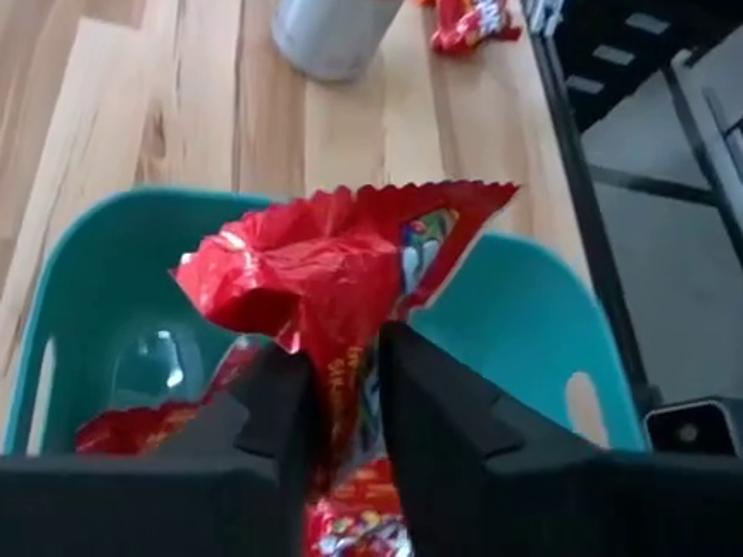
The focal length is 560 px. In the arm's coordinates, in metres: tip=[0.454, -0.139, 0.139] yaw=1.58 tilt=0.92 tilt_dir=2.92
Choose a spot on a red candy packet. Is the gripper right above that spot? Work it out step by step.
Red candy packet: pixel (331, 264)
Going straight down, the gripper lands at: (351, 348)
Gap right in the image ≈ -0.011 m
Gap up in the image ≈ 0.006 m
Image right, in the arm's axes = (cos(yaw), sin(yaw)) = (cos(1.58), sin(1.58)) = (-0.009, 1.000)
Image up, in the arm's axes = (-sin(yaw), cos(yaw)) = (-1.000, -0.009)
Move = gap right * image right + gap up * image up = -0.011 * (-0.009, 1.000) + 0.006 * (-1.000, -0.009) = (-0.006, -0.011) m
Goal = tip + move = (0.454, -0.139) + (-0.006, -0.011) = (0.448, -0.150) m
Length of the move = sqrt((-0.006)^2 + (-0.011)^2) = 0.013 m
Lined up (within 0.02 m)? 0.013 < 0.02, so yes
